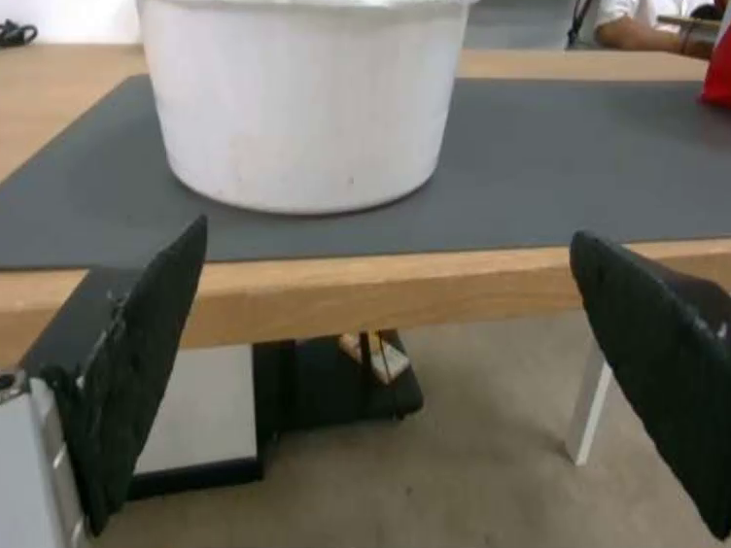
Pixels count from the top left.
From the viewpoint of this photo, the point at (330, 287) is 24.3 centimeters away.
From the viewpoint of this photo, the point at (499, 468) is 120.4 centimeters away.
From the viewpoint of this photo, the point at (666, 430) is 9.7 centimeters away.
